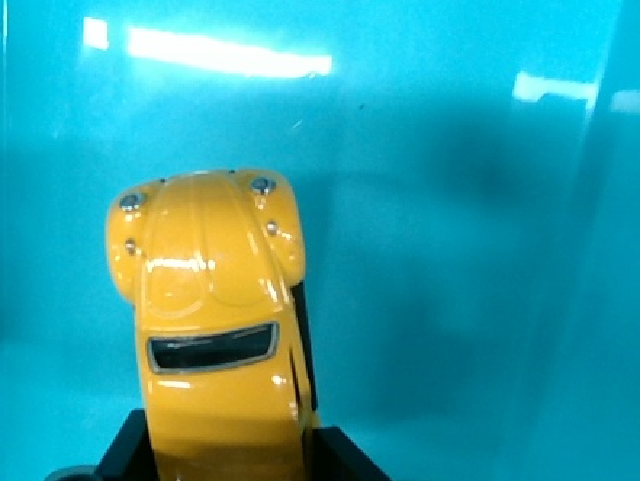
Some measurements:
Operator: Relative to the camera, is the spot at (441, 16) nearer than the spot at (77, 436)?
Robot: Yes
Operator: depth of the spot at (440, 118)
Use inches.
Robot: 8.5 in or so.
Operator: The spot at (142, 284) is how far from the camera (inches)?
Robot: Depth: 5.0 in.
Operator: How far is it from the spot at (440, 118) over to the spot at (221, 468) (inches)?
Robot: approx 5.8 in
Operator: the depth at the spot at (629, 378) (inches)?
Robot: 7.3 in.
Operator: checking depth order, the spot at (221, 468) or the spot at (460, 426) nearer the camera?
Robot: That would be the spot at (221, 468).
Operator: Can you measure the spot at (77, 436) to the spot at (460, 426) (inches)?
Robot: Best guess: 6.7 in.
